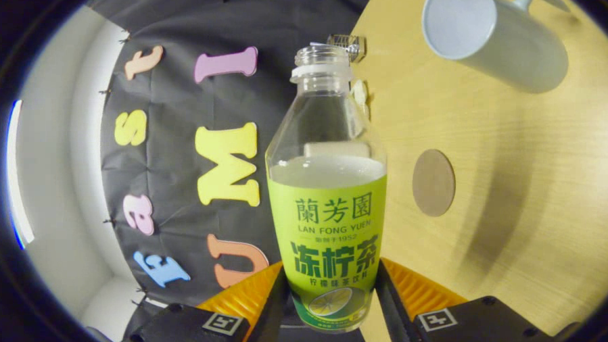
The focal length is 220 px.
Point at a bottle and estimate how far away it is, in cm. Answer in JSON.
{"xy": [324, 151], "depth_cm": 9.1}
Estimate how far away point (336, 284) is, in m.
0.105
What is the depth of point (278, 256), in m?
0.778
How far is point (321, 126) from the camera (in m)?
0.093
